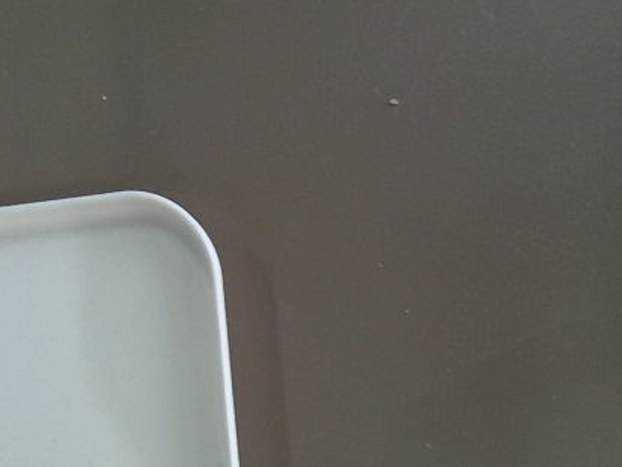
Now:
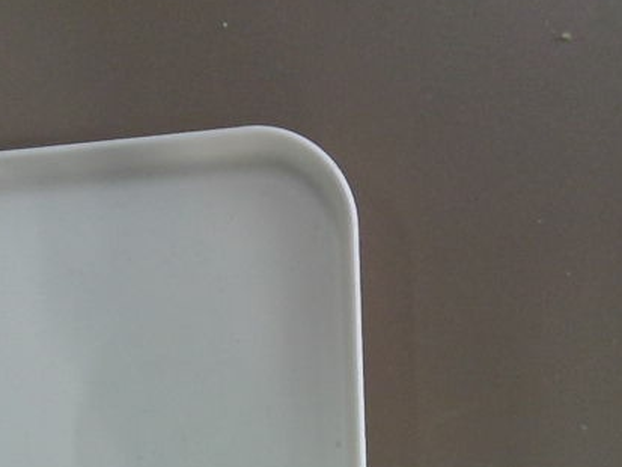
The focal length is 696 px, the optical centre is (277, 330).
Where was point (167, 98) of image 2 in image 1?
[59, 164]
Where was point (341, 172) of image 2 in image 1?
[206, 228]
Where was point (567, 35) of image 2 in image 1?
[393, 101]
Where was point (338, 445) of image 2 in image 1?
[218, 466]
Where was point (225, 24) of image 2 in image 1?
[104, 98]
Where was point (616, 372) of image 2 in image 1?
[449, 397]
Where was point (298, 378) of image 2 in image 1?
[183, 409]
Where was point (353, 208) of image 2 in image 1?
[216, 260]
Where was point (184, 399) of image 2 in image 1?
[87, 429]
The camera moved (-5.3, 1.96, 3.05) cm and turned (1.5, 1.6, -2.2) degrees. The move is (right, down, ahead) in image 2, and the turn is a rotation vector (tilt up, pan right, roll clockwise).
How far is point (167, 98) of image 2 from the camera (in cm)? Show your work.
In image 1: (59, 164)
Lens distortion: small
With the camera's turn undone = (59, 164) rotated by (-1.5, -1.6, 2.2) degrees = (45, 173)
Disparity in x = 45 - 167 = -122 px
Pixels from centre = 45 - 277 = -232 px
Depth = (focal length * move right - pixels from centre * move ahead) / disparity = (696 * (-5.3) - (-232) * 3.05) / (-122) = (-3688.8 - (-707.6)) / (-122) = -2981.2 / (-122) = 24.4 cm
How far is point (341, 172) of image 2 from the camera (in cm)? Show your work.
In image 1: (206, 228)
Lens distortion: small
With the camera's turn undone = (206, 228) rotated by (-1.5, -1.6, 2.2) degrees = (190, 243)
Disparity in x = 190 - 341 = -151 px
Pixels from centre = 190 - 277 = -87 px
Depth = (focal length * move right - pixels from centre * move ahead) / disparity = (696 * (-5.3) - (-87) * 3.05) / (-151) = (-3688.8 - (-265.35)) / (-151) = -3423.45 / (-151) = 22.7 cm
